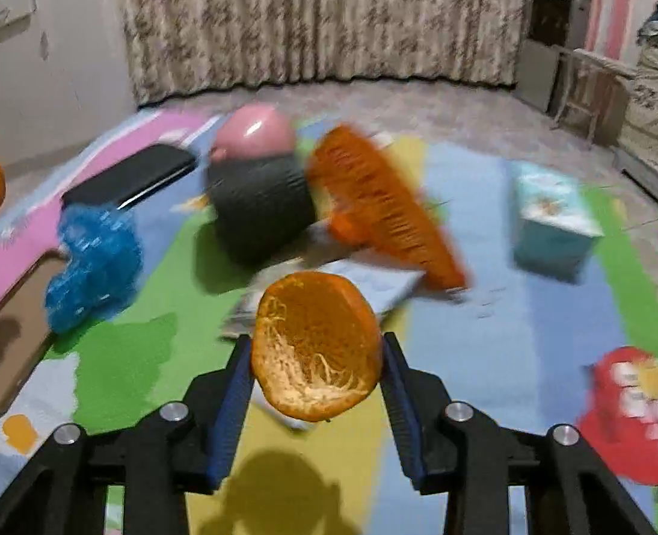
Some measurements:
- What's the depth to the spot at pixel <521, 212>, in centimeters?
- 28.5 cm
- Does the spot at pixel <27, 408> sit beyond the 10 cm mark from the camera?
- yes
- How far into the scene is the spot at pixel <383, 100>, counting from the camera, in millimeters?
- 2011 mm
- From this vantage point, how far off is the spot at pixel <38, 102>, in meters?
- 1.169 m
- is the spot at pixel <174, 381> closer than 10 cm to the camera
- no
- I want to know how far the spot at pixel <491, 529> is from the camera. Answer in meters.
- 0.045 m
